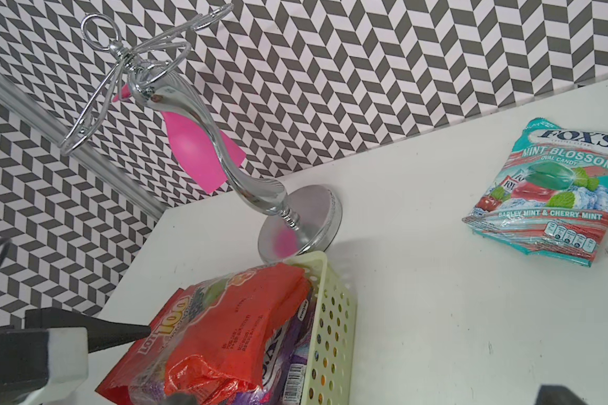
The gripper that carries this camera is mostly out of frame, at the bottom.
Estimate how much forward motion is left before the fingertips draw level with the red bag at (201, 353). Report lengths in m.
~0.154 m

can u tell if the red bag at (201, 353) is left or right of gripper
left

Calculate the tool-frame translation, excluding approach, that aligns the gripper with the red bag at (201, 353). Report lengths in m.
left by 0.123 m and down by 0.160 m

